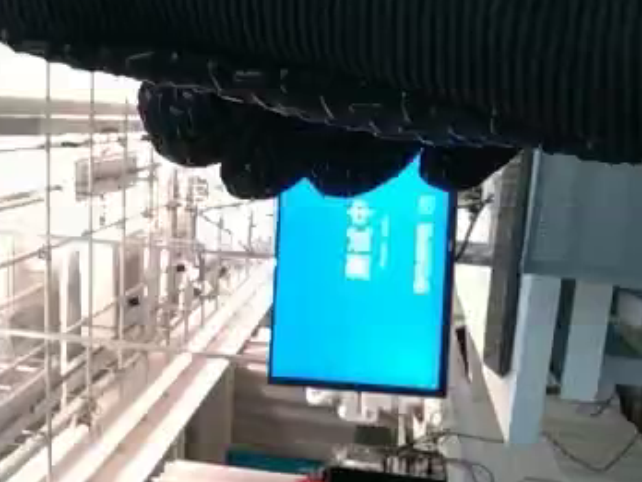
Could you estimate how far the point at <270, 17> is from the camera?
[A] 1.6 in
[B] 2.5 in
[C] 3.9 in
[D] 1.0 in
B
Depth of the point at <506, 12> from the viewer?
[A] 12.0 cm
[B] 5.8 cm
B
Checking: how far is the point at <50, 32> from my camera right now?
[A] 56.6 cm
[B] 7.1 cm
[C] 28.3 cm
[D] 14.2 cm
B
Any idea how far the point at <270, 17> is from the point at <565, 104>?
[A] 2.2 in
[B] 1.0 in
B
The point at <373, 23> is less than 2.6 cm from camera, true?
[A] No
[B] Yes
A
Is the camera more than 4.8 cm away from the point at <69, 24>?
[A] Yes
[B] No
A
